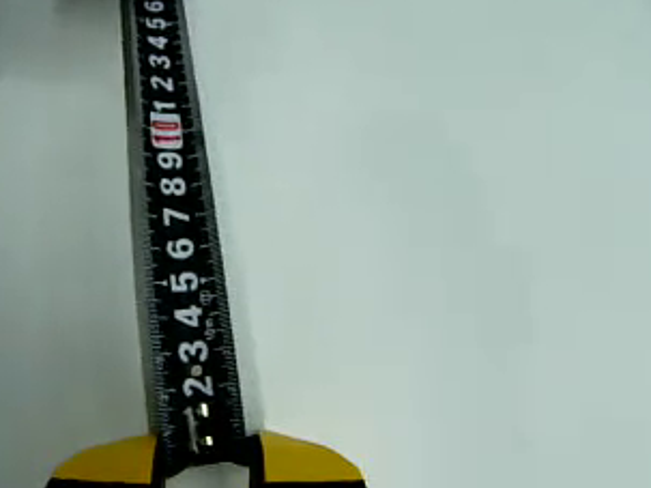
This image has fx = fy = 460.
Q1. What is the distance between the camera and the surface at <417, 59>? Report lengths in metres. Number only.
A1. 0.183

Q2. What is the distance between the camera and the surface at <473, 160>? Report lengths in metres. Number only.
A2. 0.175

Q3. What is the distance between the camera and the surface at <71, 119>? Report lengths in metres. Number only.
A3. 0.141

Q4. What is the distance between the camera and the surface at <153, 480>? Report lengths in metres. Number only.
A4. 0.080

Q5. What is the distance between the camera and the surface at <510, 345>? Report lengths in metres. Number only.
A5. 0.157

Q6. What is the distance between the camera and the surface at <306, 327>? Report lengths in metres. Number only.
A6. 0.142

